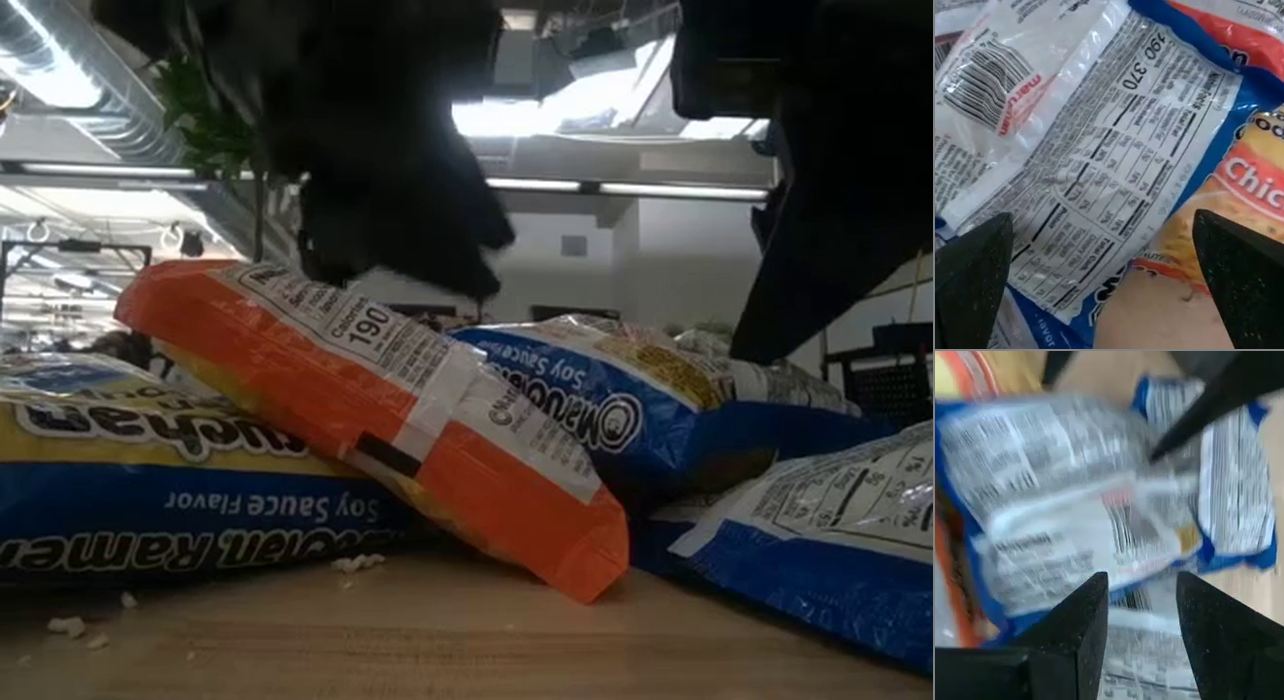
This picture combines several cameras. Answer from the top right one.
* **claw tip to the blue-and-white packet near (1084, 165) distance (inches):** 1.0
